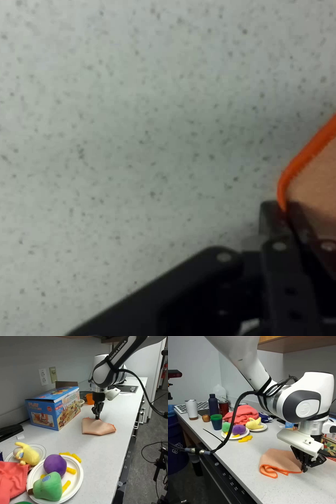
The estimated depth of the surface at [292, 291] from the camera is 0.094 meters.
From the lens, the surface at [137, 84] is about 0.154 meters away.
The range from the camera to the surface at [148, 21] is 0.146 meters.
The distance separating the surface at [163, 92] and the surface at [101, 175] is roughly 0.044 meters.
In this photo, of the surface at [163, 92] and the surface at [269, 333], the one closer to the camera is the surface at [269, 333].
